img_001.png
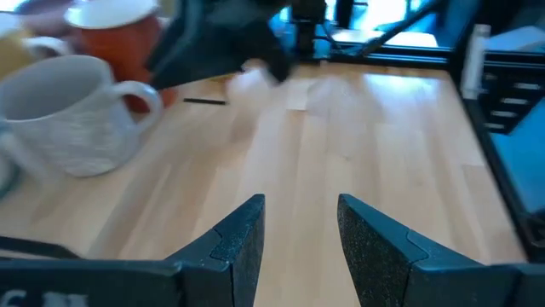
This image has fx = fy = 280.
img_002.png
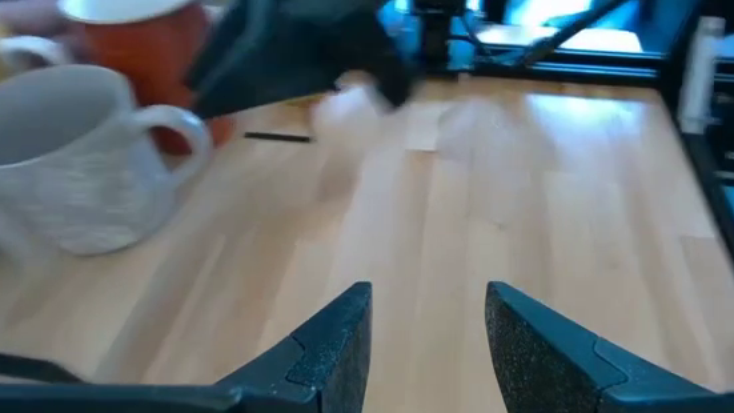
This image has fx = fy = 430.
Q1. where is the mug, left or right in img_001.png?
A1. left

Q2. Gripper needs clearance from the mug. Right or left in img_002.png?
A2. right

